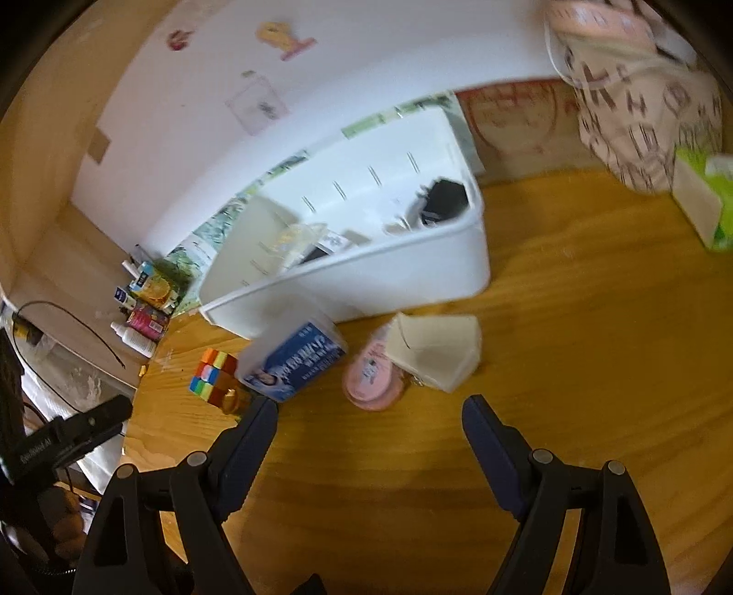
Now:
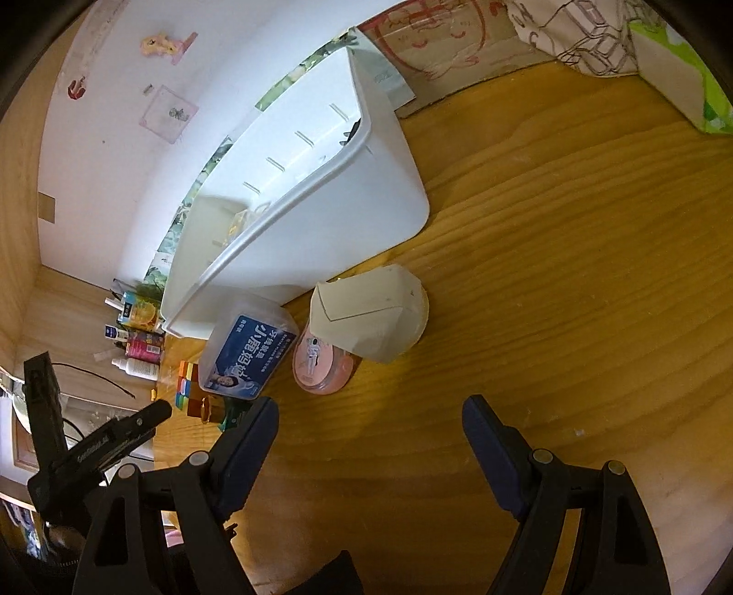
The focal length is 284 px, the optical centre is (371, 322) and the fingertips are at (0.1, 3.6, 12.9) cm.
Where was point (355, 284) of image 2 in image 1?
[436, 323]
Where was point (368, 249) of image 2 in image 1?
[432, 297]
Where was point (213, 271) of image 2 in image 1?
[287, 276]
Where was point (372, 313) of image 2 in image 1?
[446, 349]
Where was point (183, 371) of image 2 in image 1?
[209, 358]
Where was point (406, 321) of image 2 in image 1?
[469, 361]
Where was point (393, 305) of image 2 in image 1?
[466, 346]
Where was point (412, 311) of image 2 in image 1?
[475, 354]
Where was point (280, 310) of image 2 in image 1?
[334, 327]
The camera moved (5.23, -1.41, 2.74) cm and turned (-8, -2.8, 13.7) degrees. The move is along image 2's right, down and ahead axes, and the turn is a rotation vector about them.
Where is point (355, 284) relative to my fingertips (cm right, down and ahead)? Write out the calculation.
Same point in image 1: (436, 323)
Lens distortion: small
Without the rotation = (436, 323) rotated by (8, 2.8, -13.7) degrees = (445, 266)
Shift in x = 445 − 355 = 90 px
Pixels from centre = 445 − 371 = 74 px
Depth = (focal length × move right − pixels from centre × move ahead) ÷ shift = (284 × 5.23 − 74 × 2.74) ÷ 90 = (1485.32 − 202.76) ÷ 90 = 1282.56 ÷ 90 = 14.3 cm
Right of the camera = (x − centre x) × depth ÷ focal length = (355 − 371) × 14.3 ÷ 284 = -0.8 cm
Down from the camera = (y − centre y) × depth ÷ focal length = (284 − 322) × 14.3 ÷ 284 = -1.9 cm
Offset = (right, down, depth) − fingertips = (-0.8, -1.9, 14.3) − (0.1, 3.6, 12.9) = (-0.9, -5.5, 1.4) cm
Between the fingers? no
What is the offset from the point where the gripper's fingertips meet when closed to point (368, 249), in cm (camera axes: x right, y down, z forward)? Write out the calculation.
Same point in image 1: (432, 297)
Lens distortion: small
Without the rotation = (432, 297) rotated by (8, 2.8, -13.7) degrees = (436, 240)
Shift in x = 436 − 368 = 68 px
Pixels from centre = 436 − 371 = 65 px
Depth = (focal length × move right − pixels from centre × move ahead) ÷ shift = (284 × 5.23 − 65 × 2.74) ÷ 68 = (1485.32 − 178.1) ÷ 68 = 1307.22 ÷ 68 = 19.2 cm
Right of the camera = (x − centre x) × depth ÷ focal length = (368 − 371) × 19.2 ÷ 284 = -0.2 cm
Down from the camera = (y − centre y) × depth ÷ focal length = (249 − 322) × 19.2 ÷ 284 = -4.9 cm
Offset = (right, down, depth) − fingertips = (-0.2, -4.9, 19.2) − (0.1, 3.6, 12.9) = (-0.3, -8.5, 6.3) cm
Between the fingers? no
